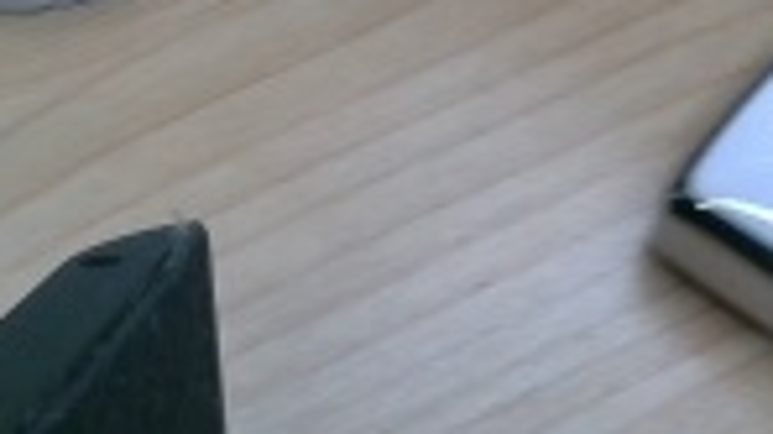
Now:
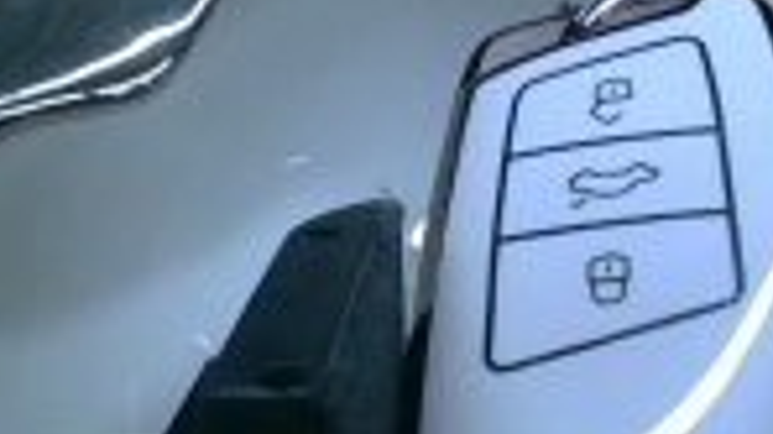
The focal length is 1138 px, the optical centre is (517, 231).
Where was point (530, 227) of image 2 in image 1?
moved
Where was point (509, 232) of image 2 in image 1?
moved
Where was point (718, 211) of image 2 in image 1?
moved
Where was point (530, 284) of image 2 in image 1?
moved
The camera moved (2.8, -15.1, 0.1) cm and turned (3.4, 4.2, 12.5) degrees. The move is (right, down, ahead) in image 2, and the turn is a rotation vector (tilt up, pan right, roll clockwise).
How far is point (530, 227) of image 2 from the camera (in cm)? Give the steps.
Match in image 1: it moved, so can't triangulate
Depth by eye ≈ 11.9 cm
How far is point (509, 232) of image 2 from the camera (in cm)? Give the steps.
Match in image 1: it moved, so can't triangulate
Depth by eye ≈ 11.9 cm
